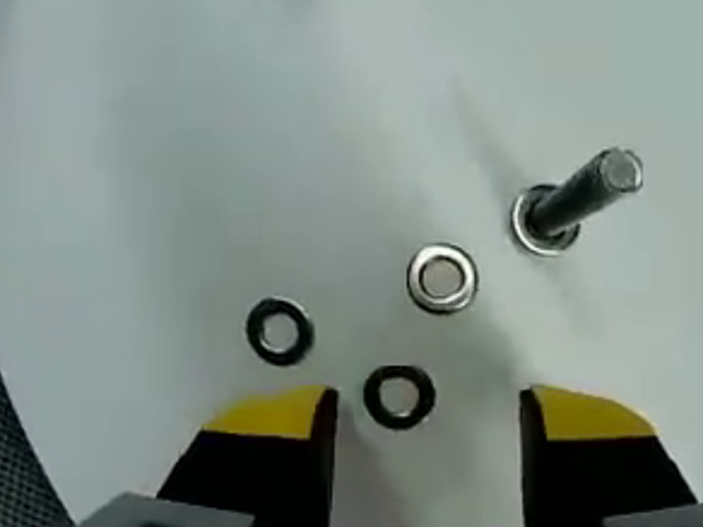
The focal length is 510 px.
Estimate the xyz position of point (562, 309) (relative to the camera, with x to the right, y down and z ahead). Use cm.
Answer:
(5.9, 1.5, 13.6)

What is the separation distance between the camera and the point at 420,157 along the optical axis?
144 millimetres

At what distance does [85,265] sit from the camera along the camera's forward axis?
6.11 inches

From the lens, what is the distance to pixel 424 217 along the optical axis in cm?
14.3

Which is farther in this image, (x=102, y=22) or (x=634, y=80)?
(x=102, y=22)

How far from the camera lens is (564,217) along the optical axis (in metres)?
0.111

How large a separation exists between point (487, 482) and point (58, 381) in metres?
0.142

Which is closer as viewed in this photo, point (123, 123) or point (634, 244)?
point (634, 244)

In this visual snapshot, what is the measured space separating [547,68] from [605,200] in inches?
2.95

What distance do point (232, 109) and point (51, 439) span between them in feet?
0.441

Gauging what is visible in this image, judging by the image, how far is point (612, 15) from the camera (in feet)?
0.458

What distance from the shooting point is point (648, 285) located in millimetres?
133

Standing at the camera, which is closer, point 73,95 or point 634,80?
point 634,80

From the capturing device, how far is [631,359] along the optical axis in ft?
0.435

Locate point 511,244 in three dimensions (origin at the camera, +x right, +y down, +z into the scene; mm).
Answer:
(45, -5, 139)

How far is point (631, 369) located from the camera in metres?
0.132

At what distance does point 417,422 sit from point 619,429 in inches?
2.57

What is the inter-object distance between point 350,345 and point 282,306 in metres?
0.022

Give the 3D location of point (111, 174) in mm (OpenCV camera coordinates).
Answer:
(-81, -27, 156)

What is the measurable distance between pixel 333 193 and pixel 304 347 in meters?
0.045

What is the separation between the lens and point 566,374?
0.135m
